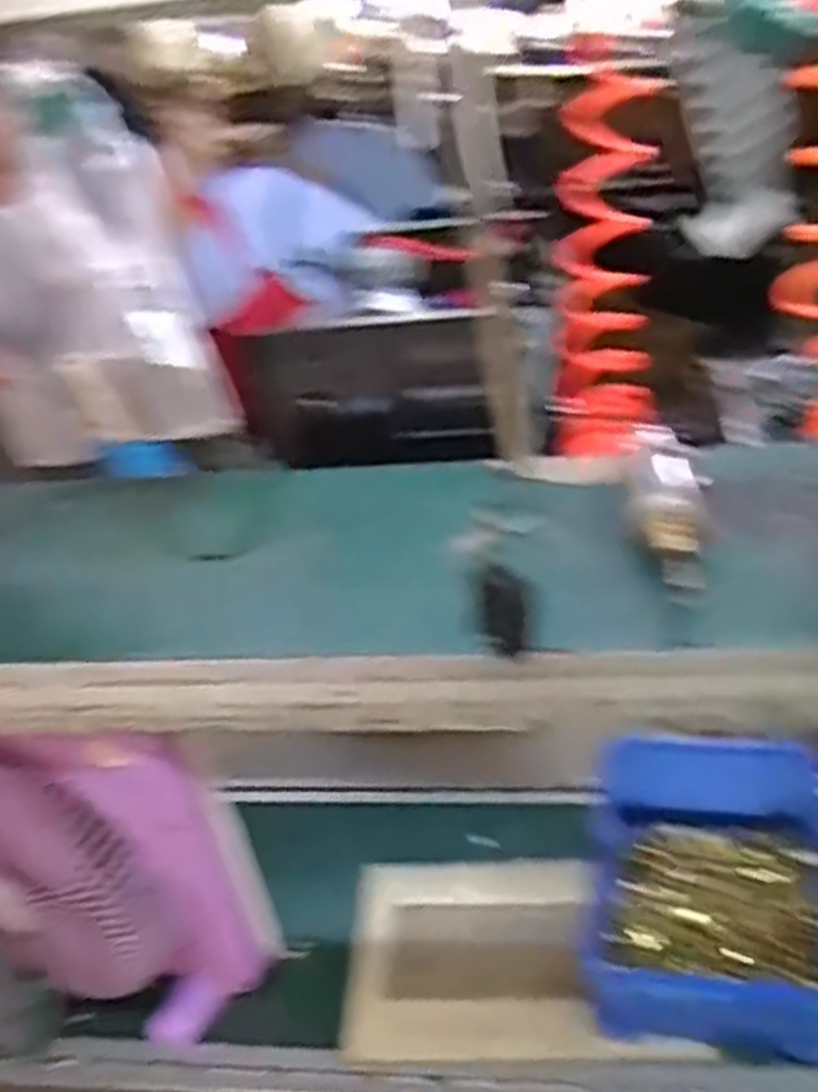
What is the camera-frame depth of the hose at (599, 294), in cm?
100.2
